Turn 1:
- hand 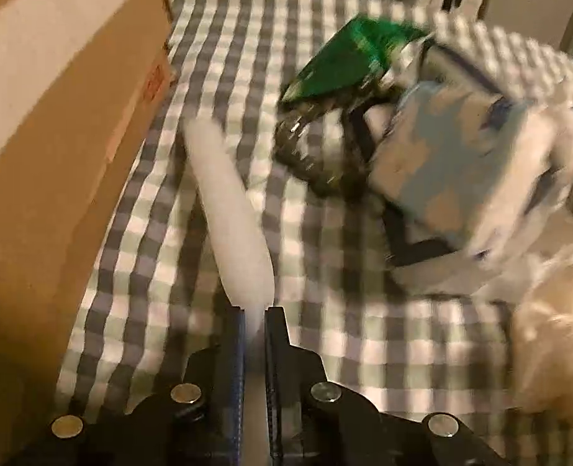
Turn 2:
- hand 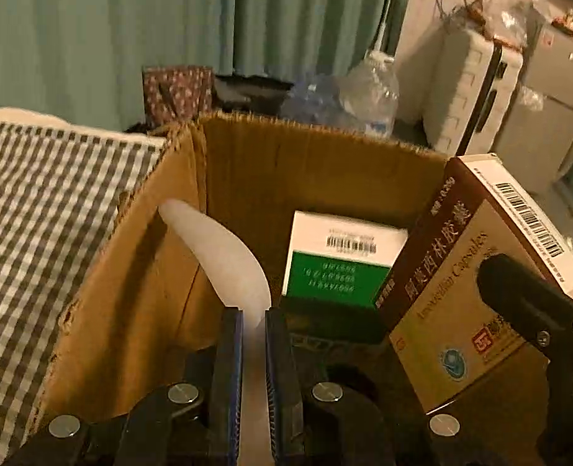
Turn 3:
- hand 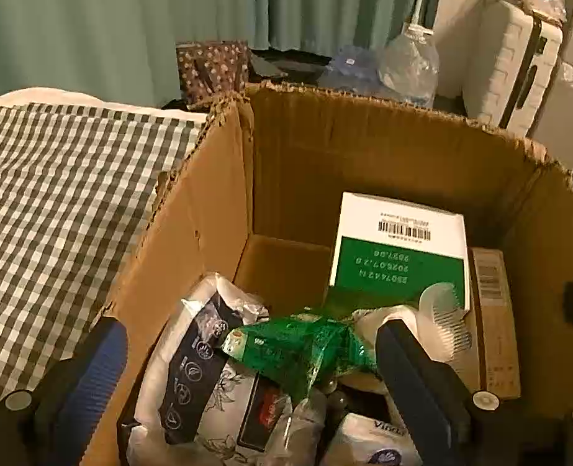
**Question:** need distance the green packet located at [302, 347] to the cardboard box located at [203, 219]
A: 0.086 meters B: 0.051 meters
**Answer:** A: 0.086 meters

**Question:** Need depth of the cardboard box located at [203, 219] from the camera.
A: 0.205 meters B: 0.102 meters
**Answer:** A: 0.205 meters

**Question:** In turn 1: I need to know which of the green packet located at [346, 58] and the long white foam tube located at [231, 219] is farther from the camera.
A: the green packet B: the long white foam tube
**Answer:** A: the green packet

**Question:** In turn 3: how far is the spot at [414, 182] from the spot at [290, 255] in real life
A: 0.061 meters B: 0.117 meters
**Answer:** B: 0.117 meters

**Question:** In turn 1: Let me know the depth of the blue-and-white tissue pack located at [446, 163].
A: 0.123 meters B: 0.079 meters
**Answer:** A: 0.123 meters

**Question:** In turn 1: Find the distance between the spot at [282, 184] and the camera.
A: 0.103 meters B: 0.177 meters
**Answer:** B: 0.177 meters

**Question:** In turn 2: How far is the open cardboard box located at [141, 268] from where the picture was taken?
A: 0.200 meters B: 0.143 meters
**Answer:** A: 0.200 meters

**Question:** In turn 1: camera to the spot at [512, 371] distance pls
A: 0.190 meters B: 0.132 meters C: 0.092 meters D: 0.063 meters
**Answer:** B: 0.132 meters

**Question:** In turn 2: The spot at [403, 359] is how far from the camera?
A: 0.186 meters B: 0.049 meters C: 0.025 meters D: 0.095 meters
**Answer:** A: 0.186 meters

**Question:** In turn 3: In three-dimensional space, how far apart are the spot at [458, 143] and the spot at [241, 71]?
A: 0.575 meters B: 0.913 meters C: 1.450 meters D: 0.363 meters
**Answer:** C: 1.450 meters

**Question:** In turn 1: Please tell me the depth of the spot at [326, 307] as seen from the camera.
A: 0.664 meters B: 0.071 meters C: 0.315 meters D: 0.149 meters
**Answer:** D: 0.149 meters

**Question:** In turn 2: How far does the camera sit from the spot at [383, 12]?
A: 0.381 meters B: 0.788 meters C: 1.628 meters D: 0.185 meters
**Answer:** C: 1.628 meters

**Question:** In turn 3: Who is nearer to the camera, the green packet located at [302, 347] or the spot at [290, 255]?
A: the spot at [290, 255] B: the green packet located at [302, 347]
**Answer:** B: the green packet located at [302, 347]

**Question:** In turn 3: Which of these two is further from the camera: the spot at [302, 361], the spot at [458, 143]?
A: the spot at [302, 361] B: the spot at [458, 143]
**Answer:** B: the spot at [458, 143]

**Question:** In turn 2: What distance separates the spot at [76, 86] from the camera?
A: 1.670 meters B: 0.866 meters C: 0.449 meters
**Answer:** B: 0.866 meters

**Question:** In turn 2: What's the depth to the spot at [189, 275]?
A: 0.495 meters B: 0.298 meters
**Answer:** B: 0.298 meters

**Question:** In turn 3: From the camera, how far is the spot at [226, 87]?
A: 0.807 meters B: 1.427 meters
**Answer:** B: 1.427 meters

